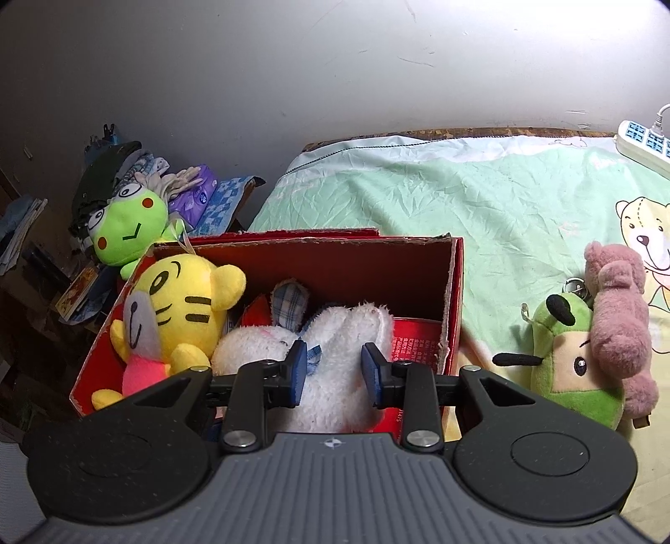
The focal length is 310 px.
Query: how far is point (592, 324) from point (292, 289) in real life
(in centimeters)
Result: 23.2
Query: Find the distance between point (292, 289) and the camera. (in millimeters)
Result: 252
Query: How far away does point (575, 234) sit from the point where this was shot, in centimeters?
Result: 27.7
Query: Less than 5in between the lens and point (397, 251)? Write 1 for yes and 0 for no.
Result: 0
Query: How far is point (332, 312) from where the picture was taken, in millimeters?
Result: 199
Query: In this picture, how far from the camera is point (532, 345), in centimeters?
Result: 22.9
